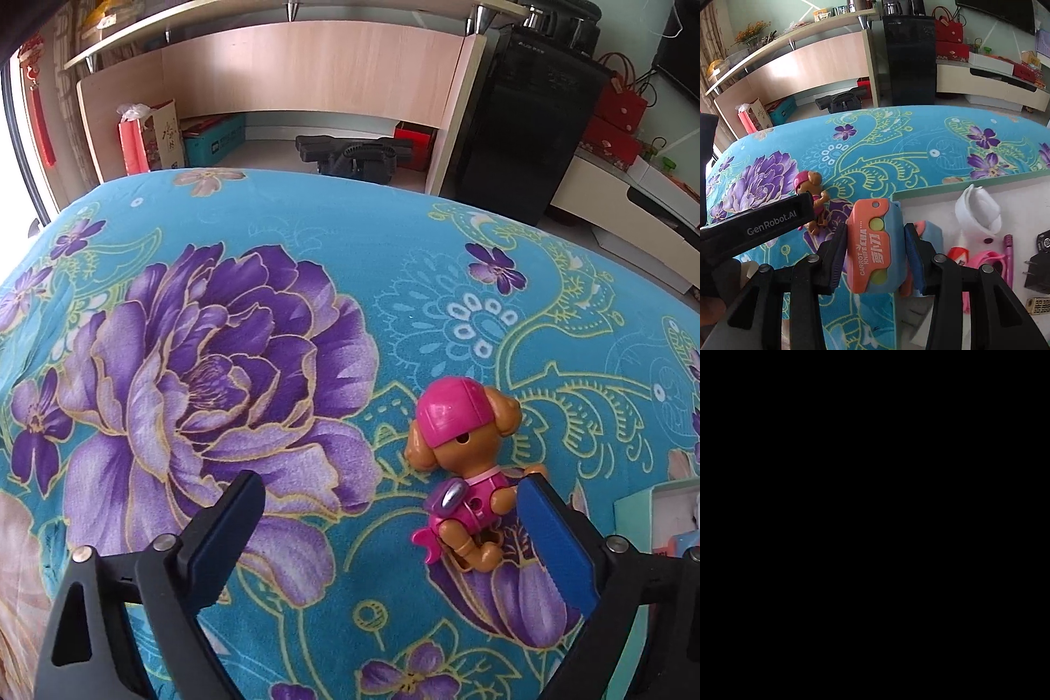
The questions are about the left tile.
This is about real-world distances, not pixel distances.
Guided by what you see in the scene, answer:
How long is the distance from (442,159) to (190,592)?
883mm

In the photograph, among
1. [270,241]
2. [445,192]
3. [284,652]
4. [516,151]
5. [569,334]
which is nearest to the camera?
[284,652]

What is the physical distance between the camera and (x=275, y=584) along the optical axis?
4.13 inches

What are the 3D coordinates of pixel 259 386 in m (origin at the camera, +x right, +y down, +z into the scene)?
(-0.044, 0.017, 0.154)

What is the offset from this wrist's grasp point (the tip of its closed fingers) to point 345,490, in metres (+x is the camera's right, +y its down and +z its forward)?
(-0.017, 0.011, 0.003)

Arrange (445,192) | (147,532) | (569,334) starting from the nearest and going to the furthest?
(147,532) → (569,334) → (445,192)

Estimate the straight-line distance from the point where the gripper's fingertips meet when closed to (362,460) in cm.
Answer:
1.4

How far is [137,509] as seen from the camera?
0.115 m

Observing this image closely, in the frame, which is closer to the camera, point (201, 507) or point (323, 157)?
point (201, 507)

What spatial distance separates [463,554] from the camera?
0.099 m

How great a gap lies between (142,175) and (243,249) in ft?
0.715

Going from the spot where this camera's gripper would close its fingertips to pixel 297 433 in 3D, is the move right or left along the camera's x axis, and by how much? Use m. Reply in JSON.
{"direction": "left", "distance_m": 0.039}

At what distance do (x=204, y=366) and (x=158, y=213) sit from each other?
17.3 centimetres

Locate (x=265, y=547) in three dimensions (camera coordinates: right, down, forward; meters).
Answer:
(-0.037, 0.078, 0.114)

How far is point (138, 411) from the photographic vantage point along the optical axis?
14.1cm

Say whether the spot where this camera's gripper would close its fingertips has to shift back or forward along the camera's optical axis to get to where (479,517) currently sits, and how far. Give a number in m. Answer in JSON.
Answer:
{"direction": "back", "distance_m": 0.021}

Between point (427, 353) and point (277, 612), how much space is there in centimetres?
14.1

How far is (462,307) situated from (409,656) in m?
0.182

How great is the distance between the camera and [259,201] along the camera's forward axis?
23.9cm

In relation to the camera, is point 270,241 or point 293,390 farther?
point 270,241

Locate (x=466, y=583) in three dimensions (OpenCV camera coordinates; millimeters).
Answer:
(47, 99, 108)

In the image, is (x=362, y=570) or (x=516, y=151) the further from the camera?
(x=516, y=151)

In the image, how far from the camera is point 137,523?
0.112 m

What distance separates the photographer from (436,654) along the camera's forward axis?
89mm

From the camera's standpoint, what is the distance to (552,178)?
856 millimetres

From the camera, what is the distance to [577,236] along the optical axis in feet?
3.500

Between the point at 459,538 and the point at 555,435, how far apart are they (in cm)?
8.6
